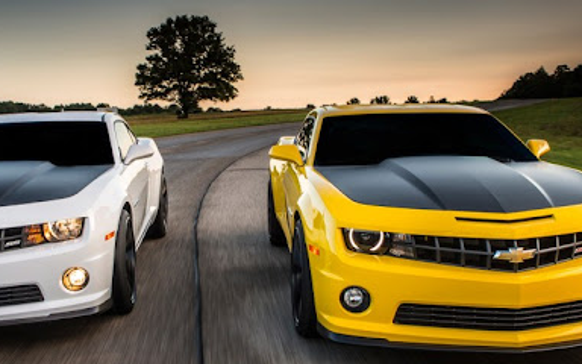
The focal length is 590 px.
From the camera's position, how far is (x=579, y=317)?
3.16 metres

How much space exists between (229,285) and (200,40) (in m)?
66.1

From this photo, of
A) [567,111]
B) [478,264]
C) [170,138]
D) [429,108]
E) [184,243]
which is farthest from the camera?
[567,111]

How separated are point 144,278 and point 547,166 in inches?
132

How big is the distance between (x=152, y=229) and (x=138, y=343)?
3219mm

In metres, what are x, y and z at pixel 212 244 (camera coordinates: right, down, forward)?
(-0.85, 0.68, 6.28)

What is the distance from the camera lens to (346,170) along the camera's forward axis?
4.28m

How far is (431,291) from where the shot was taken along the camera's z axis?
3.03 meters

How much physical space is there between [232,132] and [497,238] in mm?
30470

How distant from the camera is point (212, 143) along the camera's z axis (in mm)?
23977

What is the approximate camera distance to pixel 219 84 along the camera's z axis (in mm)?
66505

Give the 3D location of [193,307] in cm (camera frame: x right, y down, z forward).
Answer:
(-73, 93, 429)

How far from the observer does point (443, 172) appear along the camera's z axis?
3909mm

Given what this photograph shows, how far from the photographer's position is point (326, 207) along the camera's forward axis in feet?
11.4

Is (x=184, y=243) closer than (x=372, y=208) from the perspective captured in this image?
No

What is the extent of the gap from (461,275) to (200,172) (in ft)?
36.1

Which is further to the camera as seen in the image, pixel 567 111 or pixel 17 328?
pixel 567 111

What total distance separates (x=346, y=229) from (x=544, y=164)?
2.00m

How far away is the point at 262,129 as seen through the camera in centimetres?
3558

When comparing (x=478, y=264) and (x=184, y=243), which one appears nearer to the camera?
(x=478, y=264)

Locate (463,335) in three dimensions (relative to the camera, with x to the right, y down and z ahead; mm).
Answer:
(860, 778, 3046)

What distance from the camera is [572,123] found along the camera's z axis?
30.1 metres

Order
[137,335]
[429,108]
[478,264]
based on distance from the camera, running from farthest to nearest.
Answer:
[429,108]
[137,335]
[478,264]
